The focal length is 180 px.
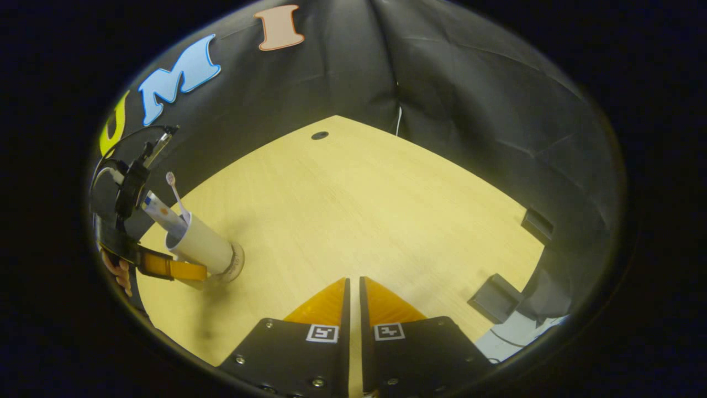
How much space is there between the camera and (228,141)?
0.442 metres

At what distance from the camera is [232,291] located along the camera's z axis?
208 millimetres

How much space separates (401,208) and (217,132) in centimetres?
58.6

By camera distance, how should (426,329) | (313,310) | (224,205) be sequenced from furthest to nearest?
(224,205), (313,310), (426,329)

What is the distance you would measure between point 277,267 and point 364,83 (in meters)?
0.667

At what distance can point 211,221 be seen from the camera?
12.81 inches

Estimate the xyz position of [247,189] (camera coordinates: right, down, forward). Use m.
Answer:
(-0.267, -0.039, 0.383)

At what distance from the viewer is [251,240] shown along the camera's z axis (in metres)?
0.279

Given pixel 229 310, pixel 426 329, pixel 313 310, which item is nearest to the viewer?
pixel 426 329

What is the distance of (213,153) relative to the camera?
43.0cm

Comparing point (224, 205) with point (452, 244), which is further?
point (224, 205)

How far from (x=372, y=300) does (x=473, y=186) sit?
298 mm

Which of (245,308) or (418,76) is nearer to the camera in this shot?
(245,308)

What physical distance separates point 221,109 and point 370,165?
498mm

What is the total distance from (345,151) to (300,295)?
36.2cm

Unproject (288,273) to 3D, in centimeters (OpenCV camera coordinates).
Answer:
(-9.8, 11.8, 23.3)

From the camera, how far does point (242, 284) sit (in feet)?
0.718

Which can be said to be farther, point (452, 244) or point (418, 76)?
point (418, 76)

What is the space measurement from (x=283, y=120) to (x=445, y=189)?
556mm

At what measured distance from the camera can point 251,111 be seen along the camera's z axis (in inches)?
16.65

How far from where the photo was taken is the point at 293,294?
0.210 metres

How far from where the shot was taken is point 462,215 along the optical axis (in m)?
0.245

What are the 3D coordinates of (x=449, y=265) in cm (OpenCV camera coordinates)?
(12.5, 9.2, 19.7)
